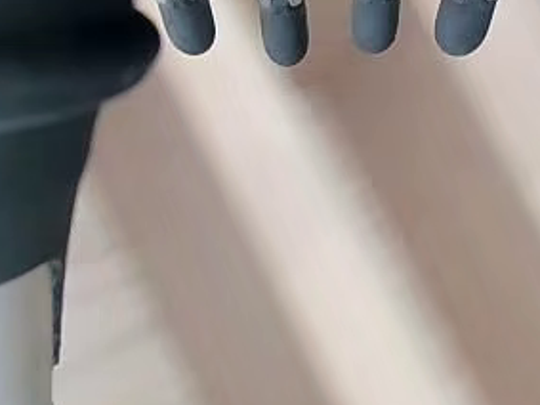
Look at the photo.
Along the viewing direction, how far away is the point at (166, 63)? Roughly 0.474 meters.
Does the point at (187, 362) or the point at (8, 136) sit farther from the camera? I think the point at (187, 362).
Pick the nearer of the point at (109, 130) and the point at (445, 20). The point at (445, 20), it seems.
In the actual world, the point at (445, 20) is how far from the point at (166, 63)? Best guess: 0.334 meters.
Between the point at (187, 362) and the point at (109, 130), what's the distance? About 0.246 meters apart.
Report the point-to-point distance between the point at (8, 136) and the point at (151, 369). Straight line: 0.591 meters.
